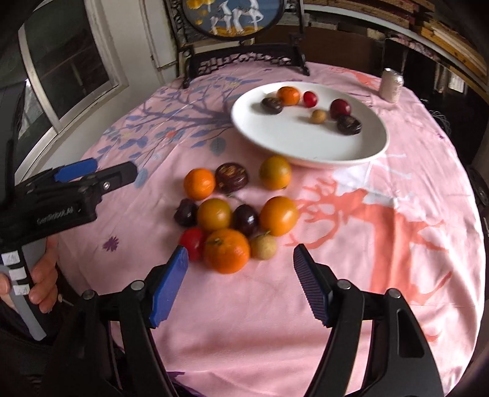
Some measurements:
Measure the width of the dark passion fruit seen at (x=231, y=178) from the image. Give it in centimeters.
3.9 centimeters.
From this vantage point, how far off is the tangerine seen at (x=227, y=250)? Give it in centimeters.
14.8 centimeters.
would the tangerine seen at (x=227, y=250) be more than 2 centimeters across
Yep.
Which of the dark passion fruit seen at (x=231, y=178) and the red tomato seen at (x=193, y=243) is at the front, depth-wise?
The red tomato.
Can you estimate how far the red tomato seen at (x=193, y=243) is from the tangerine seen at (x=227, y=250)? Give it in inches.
1.5 inches.
